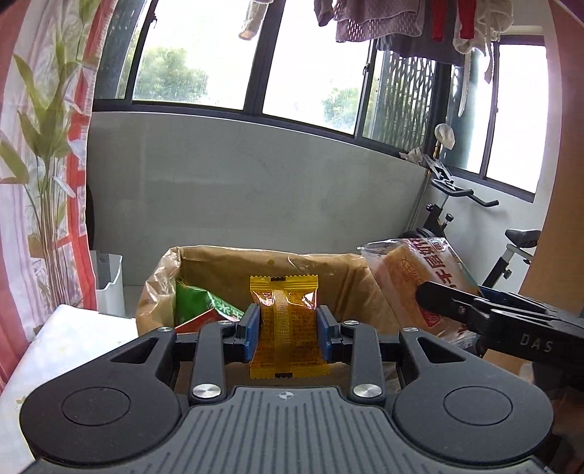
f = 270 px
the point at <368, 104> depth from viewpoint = 5.3 feet
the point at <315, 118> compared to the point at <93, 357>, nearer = the point at <93, 357>
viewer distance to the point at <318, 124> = 5.2 feet
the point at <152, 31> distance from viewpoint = 3.3 feet
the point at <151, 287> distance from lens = 0.8 feet
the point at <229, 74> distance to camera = 4.3 feet
